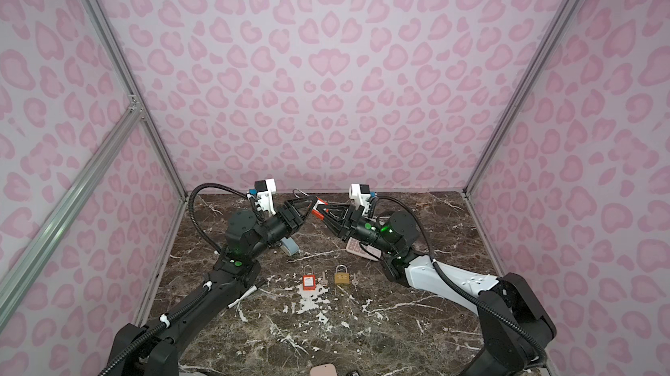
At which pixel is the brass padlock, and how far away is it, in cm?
(344, 278), 96.7 cm
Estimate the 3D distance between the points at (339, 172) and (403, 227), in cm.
61.0
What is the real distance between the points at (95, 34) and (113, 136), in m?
0.259
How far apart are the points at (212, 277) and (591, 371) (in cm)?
93.2
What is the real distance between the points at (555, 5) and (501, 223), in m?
0.649
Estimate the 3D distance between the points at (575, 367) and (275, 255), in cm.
89.5
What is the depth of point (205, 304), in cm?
51.3
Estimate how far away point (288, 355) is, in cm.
83.3
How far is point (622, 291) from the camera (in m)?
0.670
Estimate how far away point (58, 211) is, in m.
0.652
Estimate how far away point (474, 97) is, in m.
0.967
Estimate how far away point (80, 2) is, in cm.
72.7
